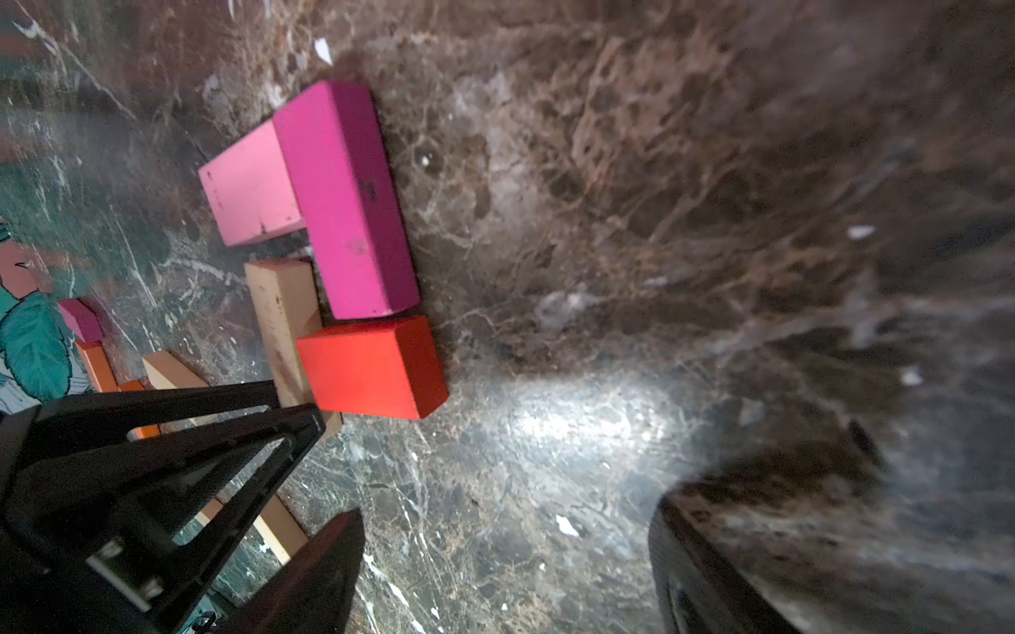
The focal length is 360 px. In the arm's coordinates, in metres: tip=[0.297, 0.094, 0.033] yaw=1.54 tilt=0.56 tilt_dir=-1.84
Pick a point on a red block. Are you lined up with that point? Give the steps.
Red block: pixel (375, 373)
Spot straight below the gripper: (542, 474)
Gap right in the image ≈ -0.054 m
Gap up in the image ≈ 0.026 m
Image right, in the arm's axes = (cos(yaw), sin(yaw)) = (cos(1.54), sin(1.54)) = (0.031, 1.000)
Image up, in the arm's axes = (-sin(yaw), cos(yaw)) = (-1.000, 0.031)
Move = gap right * image right + gap up * image up = -0.054 * (0.031, 1.000) + 0.026 * (-1.000, 0.031) = (-0.028, -0.053) m
Goal = tip + move = (0.297, 0.094) + (-0.028, -0.053) = (0.269, 0.041) m
Distance to move = sqrt((-0.028)^2 + (-0.053)^2) = 0.060 m
Lined up (within 0.02 m)? 0.060 >= 0.02, so no
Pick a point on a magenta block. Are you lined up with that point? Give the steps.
Magenta block: pixel (325, 124)
Spot straight below the gripper: (542, 474)
Gap right in the image ≈ -0.059 m
Gap up in the image ≈ 0.095 m
Image right, in the arm's axes = (cos(yaw), sin(yaw)) = (cos(1.54), sin(1.54)) = (0.031, 1.000)
Image up, in the arm's axes = (-sin(yaw), cos(yaw)) = (-1.000, 0.031)
Move = gap right * image right + gap up * image up = -0.059 * (0.031, 1.000) + 0.095 * (-1.000, 0.031) = (-0.097, -0.056) m
Goal = tip + move = (0.297, 0.094) + (-0.097, -0.056) = (0.200, 0.038) m
Distance to move = sqrt((-0.097)^2 + (-0.056)^2) = 0.112 m
Lined up (within 0.02 m)? 0.112 >= 0.02, so no
